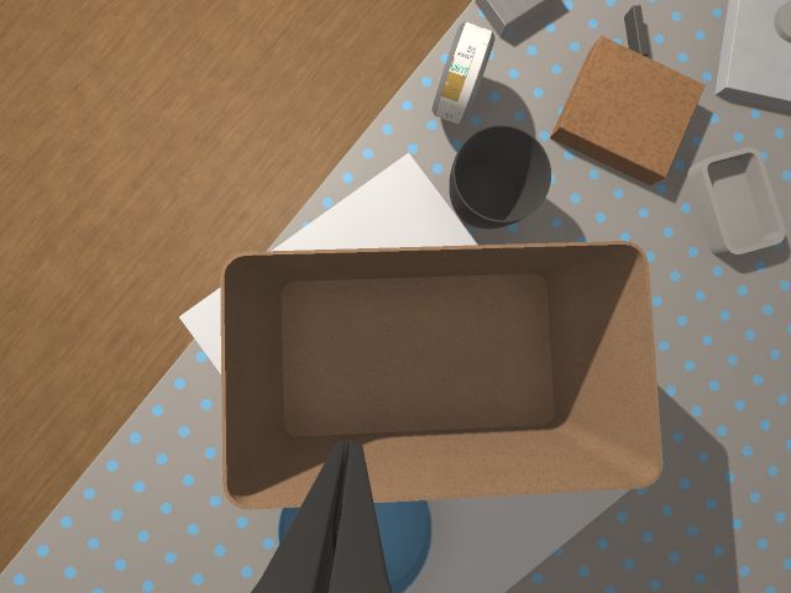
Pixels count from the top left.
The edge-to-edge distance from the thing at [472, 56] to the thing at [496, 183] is 3 centimetres.
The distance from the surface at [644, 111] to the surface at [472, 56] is 20 centimetres.
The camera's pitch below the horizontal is 86 deg.
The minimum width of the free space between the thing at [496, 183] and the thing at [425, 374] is 4 centimetres.
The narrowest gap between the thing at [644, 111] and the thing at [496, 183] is 6 centimetres.
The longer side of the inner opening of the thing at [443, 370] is 27 centimetres.
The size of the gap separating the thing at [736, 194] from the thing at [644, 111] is 3 centimetres.
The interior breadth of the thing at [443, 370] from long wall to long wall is 15 centimetres.
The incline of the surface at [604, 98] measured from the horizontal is 0 deg.
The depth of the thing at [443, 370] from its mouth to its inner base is 17 centimetres.
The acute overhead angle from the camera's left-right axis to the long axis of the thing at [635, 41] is 83 deg.
